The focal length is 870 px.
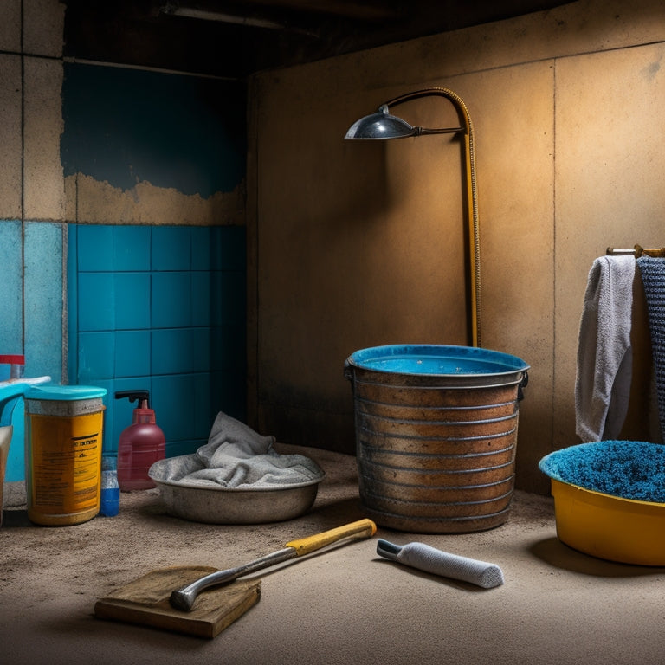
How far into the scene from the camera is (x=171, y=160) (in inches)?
167

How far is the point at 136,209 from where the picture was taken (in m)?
4.13

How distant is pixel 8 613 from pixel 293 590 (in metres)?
0.79

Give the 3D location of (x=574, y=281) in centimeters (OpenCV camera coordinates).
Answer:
(94, -20, 338)

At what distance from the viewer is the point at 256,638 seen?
2.21 meters

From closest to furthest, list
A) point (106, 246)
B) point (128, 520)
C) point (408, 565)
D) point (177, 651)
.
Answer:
point (177, 651) → point (408, 565) → point (128, 520) → point (106, 246)

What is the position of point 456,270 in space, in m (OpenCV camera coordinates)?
(0.54, -0.27, 3.74)

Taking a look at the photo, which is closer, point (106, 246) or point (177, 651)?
point (177, 651)

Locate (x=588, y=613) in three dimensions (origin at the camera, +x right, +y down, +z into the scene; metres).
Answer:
(0.70, 0.77, 2.38)

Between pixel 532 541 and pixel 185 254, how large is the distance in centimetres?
222

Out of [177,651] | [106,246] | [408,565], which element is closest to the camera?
[177,651]

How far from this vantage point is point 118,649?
2.16m

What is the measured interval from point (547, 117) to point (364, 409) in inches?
53.5

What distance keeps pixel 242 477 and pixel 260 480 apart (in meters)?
0.07

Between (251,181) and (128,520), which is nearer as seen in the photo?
(128,520)

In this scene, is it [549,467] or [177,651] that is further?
[549,467]

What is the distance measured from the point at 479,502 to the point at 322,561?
2.09 feet

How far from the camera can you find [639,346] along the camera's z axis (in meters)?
3.20

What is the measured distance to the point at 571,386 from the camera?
341 centimetres

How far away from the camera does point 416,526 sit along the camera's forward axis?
10.1 feet

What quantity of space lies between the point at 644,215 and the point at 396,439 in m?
1.22

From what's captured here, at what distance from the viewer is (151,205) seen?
13.7 ft

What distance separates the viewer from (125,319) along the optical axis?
4129mm
